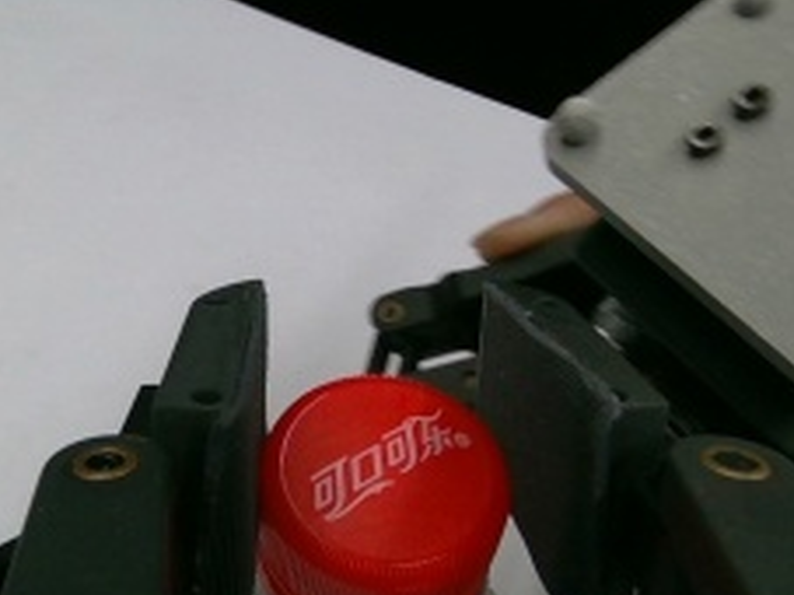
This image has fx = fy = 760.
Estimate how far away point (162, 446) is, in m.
0.081
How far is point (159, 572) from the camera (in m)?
0.061
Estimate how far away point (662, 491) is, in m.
0.076
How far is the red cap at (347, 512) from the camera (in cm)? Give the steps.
Real size ≈ 2.7 cm
Opposite edges: (263, 496), (493, 542)
Apparent size = √((493 - 263)² + (542 - 496)²) = 235 px
Depth = focal length · real size / apparent size = 760 · 2.7 / 235 = 8.7 cm
